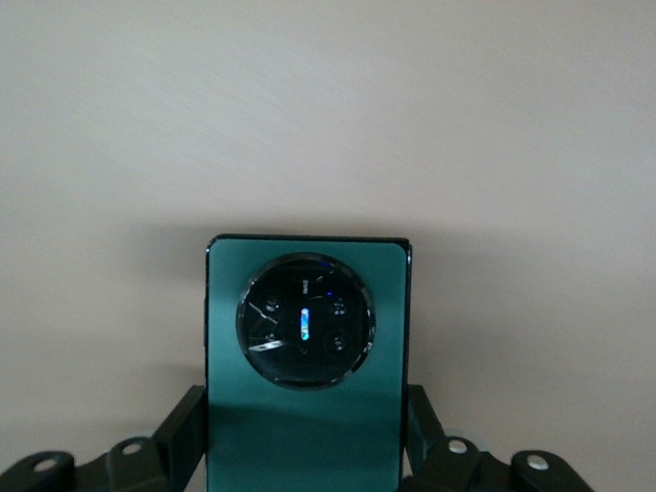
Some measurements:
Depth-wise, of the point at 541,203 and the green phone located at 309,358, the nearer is the green phone located at 309,358.
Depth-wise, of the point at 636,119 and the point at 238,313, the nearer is the point at 238,313.
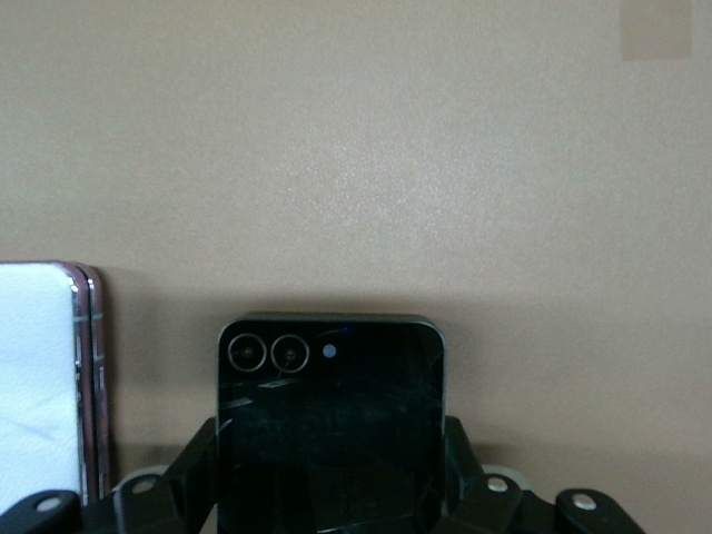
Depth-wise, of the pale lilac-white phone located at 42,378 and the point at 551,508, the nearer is the point at 551,508.
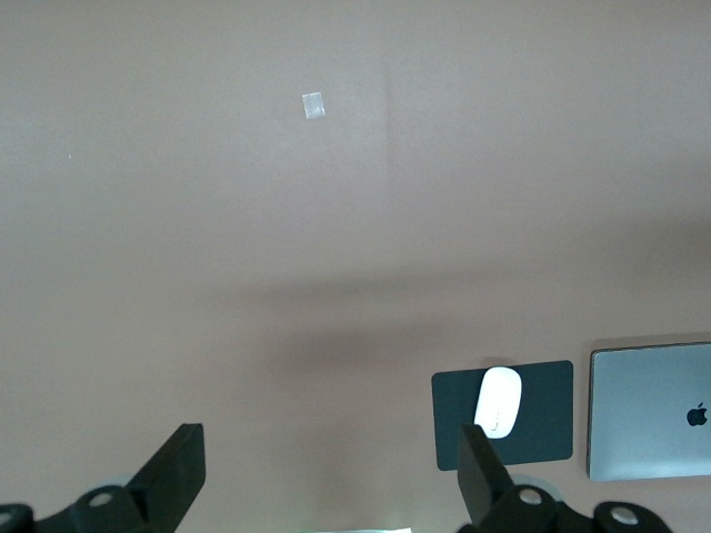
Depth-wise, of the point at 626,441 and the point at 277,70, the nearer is the point at 277,70.
